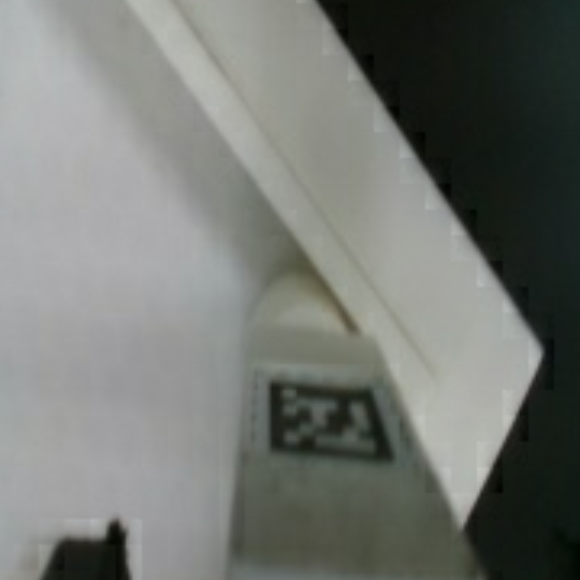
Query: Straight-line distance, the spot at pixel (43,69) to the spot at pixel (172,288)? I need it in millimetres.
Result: It comes to 48 mm.
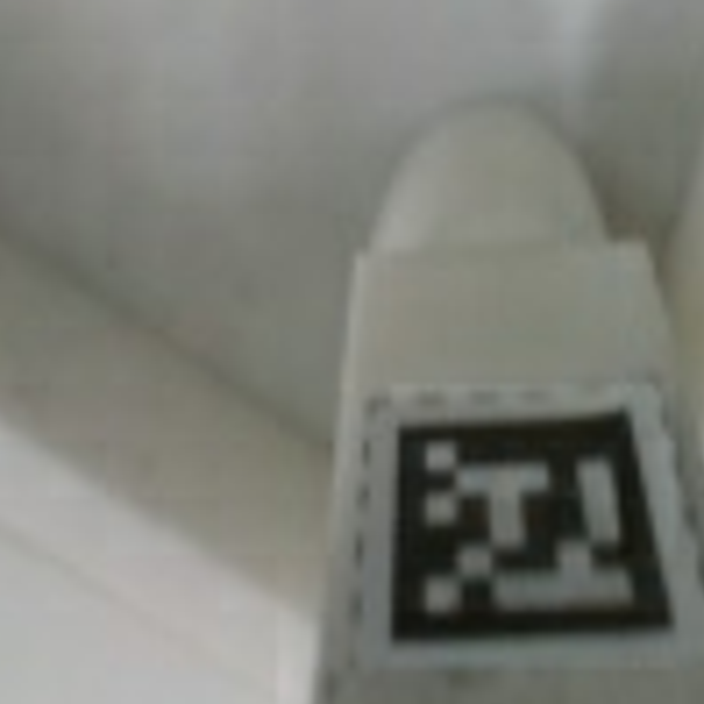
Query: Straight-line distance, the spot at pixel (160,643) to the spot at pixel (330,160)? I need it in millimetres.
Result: It comes to 40 mm.
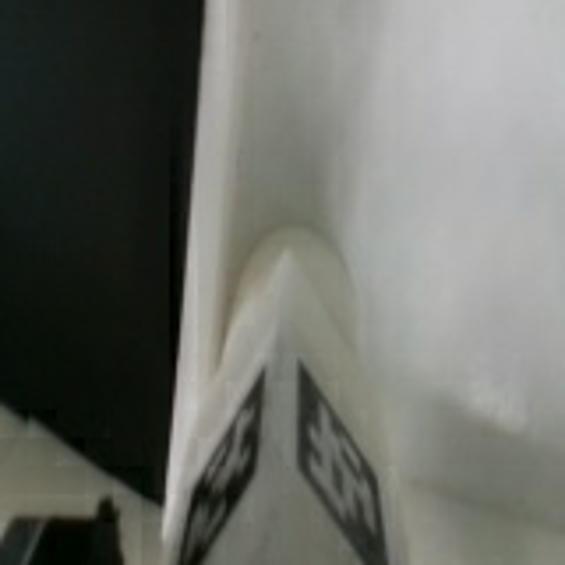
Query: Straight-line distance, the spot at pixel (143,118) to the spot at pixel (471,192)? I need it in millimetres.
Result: It comes to 82 mm.
